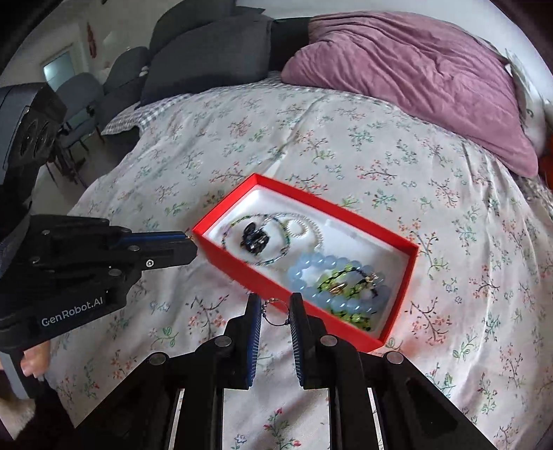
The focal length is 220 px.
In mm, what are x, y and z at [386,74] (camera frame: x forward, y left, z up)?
(414, -285, 403)

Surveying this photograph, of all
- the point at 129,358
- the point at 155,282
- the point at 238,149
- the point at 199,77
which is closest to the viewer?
the point at 129,358

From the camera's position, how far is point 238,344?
2.82 inches

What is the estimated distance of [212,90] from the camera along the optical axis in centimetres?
68.5

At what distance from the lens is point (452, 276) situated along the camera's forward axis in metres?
0.18

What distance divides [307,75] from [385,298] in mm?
604

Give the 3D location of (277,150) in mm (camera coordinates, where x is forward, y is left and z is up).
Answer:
(341, -1, 122)

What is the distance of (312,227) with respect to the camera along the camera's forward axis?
0.659 feet

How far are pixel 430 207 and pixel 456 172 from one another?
10.7cm

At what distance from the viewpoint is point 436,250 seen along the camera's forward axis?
20.4cm

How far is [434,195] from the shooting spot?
251 mm

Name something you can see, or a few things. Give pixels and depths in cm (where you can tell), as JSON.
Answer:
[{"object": "thin green-and-white beaded necklace", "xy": [225, 232]}, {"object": "purple pillow", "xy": [415, 74]}, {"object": "chunky pale-blue bead bracelet", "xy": [303, 274]}, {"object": "floral white bedspread", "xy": [345, 145], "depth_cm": 31.6}]

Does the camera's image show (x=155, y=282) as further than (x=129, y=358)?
Yes

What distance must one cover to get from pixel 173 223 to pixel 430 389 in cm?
28.8

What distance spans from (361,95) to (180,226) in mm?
487

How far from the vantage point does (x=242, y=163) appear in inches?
12.60

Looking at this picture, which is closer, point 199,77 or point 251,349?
point 251,349

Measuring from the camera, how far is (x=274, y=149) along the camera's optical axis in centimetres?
34.4
